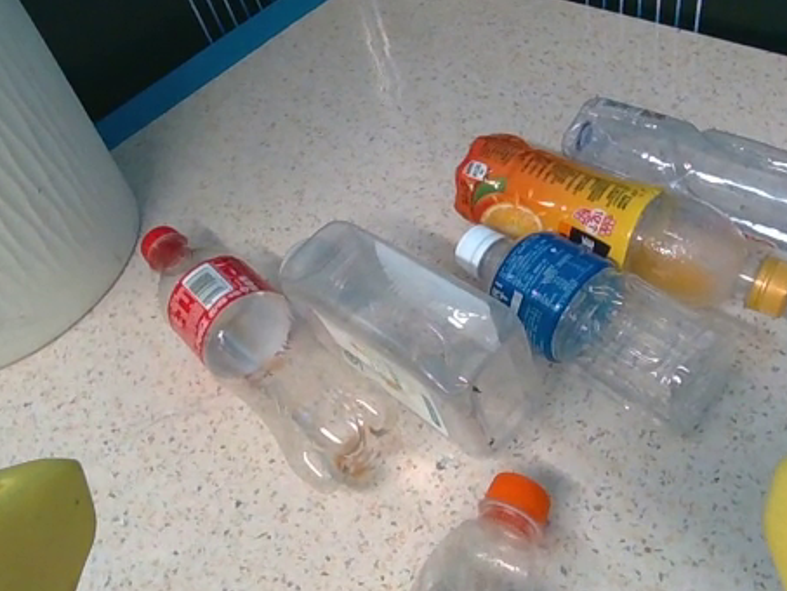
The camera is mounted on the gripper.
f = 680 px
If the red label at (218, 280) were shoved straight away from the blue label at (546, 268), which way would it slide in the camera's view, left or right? Left.
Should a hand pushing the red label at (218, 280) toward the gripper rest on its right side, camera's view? No.
